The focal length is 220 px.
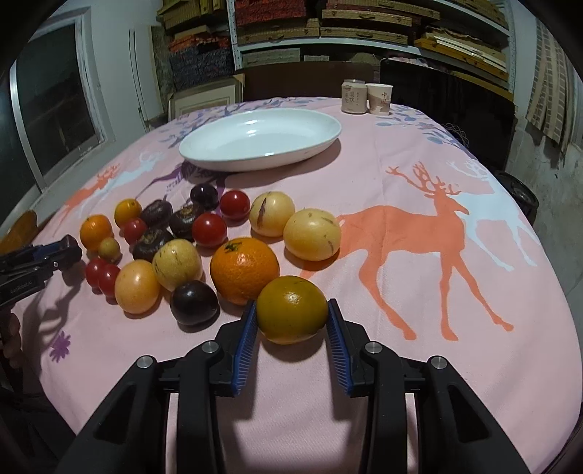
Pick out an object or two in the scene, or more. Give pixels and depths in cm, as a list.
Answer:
- smooth yellow-orange fruit [292,309]: 10.3 cm

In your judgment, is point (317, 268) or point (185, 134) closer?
point (317, 268)

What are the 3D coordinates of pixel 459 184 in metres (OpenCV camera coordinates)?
(0.229, -0.088, 0.237)

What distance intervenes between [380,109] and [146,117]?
5.329 feet

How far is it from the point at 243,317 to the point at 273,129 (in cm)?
38.1

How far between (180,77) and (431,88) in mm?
2243

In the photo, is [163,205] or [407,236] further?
[163,205]

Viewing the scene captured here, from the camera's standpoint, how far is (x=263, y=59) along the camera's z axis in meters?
1.085

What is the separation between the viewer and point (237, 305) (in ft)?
0.485

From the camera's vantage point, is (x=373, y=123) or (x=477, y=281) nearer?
(x=477, y=281)

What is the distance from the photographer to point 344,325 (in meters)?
0.090

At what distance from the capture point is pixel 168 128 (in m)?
0.553

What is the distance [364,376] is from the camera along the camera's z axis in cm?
6.3

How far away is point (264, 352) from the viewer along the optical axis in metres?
0.123

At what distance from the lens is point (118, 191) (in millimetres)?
293

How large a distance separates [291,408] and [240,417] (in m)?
0.029

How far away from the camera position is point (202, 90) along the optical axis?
3.973 feet

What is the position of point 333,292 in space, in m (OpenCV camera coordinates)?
(0.028, 0.030, 0.149)
